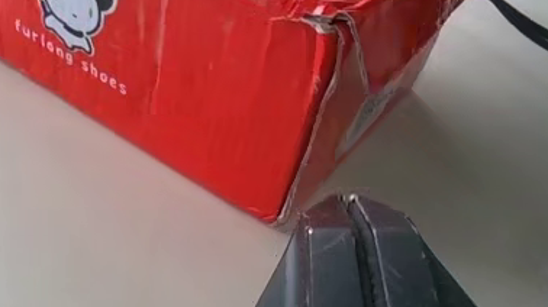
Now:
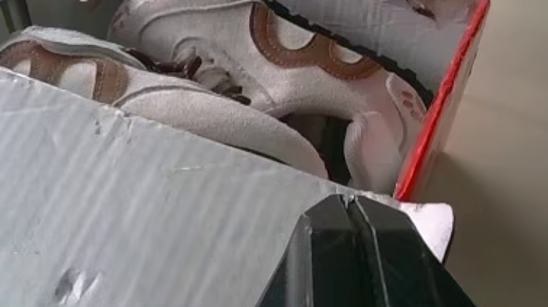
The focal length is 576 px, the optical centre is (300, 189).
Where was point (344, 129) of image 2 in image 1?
hidden
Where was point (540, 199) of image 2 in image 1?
[486, 169]
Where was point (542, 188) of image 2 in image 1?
[492, 162]
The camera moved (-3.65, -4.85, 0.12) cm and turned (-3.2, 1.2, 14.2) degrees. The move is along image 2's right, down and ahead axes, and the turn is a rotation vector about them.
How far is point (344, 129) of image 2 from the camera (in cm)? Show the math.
In image 1: hidden, so can't triangulate
Depth ≈ 20.7 cm
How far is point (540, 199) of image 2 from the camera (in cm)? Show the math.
In image 1: (486, 169)
Lens distortion: small
With the camera's turn undone = (486, 169) rotated by (3.2, -1.2, -14.2) degrees = (459, 94)
Disparity in y = 94 − 199 = -105 px
Pixels from centre = 94 − 189 = -95 px
Depth = (focal length × move down − pixels from centre × move ahead) ÷ disparity = (576 × (-4.85) − (-95) × 0.12) ÷ (-105) = (-2793.6 − (-11.4)) ÷ (-105) = -2782.2 ÷ (-105) = 26.5 cm
